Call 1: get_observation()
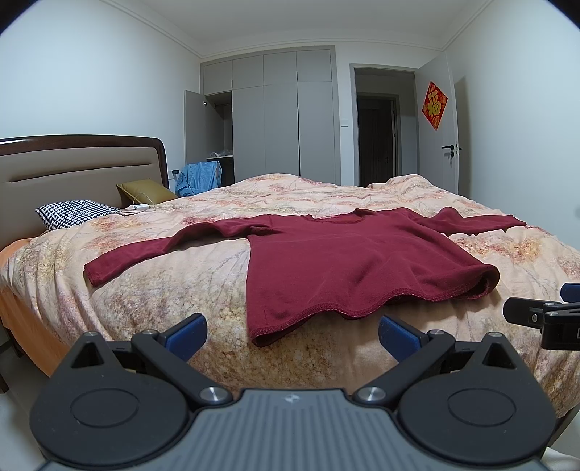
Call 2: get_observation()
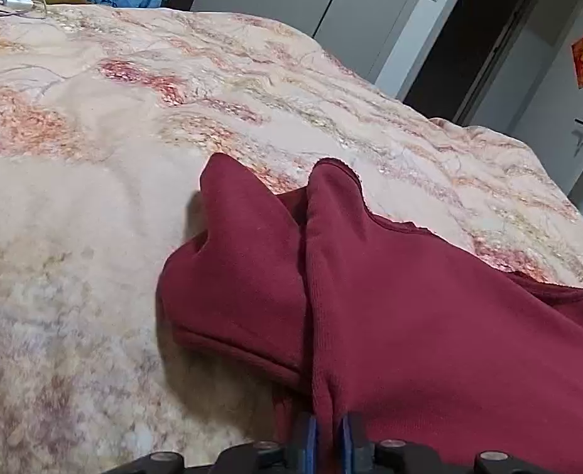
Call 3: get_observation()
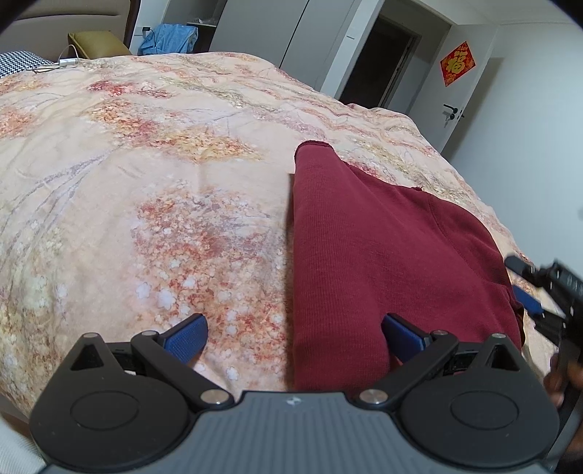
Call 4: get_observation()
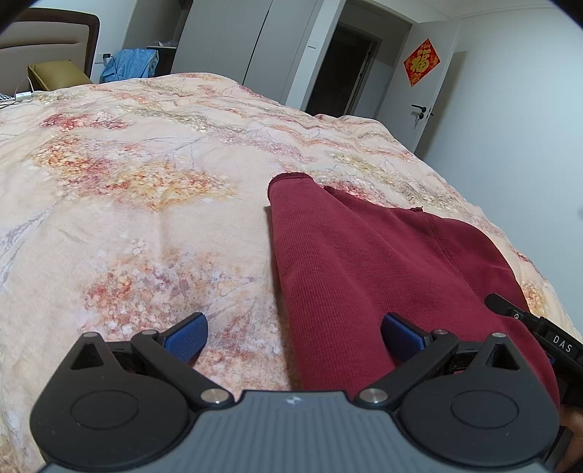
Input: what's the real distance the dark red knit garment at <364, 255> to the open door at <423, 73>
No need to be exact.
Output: About 264 centimeters.
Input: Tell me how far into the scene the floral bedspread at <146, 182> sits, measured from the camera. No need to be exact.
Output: About 23 centimeters.
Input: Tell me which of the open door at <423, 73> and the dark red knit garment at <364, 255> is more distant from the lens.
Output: The open door.
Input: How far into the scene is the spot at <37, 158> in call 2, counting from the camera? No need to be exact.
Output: About 28 centimeters.
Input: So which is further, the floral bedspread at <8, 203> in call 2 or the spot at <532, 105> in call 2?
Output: The spot at <532, 105> in call 2.
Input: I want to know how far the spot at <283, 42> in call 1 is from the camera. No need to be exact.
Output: About 265 centimeters.
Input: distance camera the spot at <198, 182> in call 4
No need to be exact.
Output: About 27 centimeters.
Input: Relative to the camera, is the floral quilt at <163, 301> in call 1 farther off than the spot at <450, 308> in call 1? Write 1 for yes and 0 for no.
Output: 1
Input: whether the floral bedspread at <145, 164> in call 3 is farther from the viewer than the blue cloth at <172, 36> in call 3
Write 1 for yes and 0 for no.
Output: 0
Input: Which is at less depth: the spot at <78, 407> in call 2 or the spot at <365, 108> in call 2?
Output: The spot at <78, 407> in call 2.
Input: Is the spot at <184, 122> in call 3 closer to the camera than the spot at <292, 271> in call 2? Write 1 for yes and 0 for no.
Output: 0
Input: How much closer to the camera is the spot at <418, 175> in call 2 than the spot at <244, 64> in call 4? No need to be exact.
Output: 153 centimeters.
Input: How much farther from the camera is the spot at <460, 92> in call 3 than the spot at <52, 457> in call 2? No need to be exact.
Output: 155 centimeters.
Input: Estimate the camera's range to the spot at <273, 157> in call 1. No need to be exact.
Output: About 312 centimeters.
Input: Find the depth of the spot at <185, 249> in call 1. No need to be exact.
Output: About 49 centimeters.
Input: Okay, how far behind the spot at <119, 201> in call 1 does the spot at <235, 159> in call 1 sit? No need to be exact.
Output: About 158 centimeters.
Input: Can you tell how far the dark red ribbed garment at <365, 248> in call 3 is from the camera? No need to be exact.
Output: About 17 centimeters.
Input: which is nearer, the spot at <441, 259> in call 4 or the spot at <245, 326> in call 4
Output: The spot at <245, 326> in call 4.
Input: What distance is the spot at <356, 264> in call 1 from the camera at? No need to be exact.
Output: About 36 centimeters.
